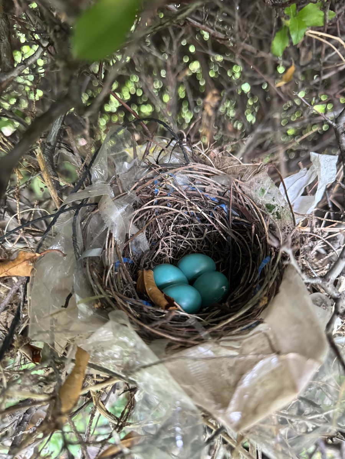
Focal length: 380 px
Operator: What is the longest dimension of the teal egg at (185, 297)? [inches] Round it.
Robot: 1
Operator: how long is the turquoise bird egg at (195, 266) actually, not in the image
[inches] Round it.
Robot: 1
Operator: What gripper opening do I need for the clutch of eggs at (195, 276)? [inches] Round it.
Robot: 2
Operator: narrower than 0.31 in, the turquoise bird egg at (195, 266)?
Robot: No
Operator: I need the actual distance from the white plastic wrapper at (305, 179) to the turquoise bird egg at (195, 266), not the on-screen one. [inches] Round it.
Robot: 4
